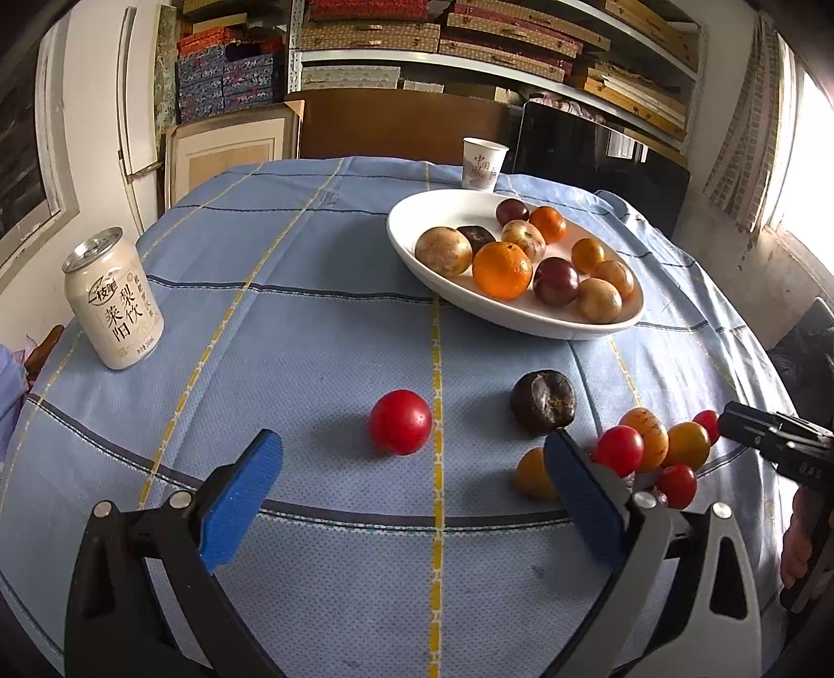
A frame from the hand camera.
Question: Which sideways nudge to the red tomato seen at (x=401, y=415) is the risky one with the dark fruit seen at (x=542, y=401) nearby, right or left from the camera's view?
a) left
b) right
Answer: b)

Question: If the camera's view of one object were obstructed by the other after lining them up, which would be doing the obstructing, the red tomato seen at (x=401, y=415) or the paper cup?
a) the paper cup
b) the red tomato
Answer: b)

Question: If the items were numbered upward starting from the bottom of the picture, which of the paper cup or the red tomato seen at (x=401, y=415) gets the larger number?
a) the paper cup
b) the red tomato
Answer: a)

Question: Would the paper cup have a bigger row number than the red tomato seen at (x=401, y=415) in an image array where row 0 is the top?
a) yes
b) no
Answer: b)

